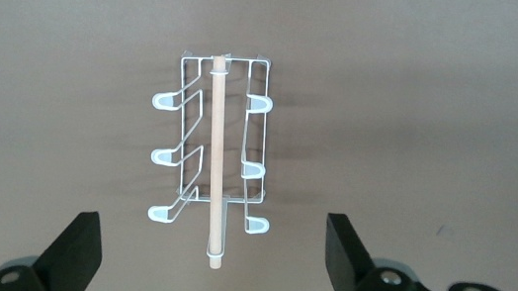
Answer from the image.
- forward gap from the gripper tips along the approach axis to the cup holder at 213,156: 10.4 inches
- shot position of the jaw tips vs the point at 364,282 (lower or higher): higher
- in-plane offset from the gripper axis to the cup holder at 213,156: 0.7 inches left, 1.4 inches down
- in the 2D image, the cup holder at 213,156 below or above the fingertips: above
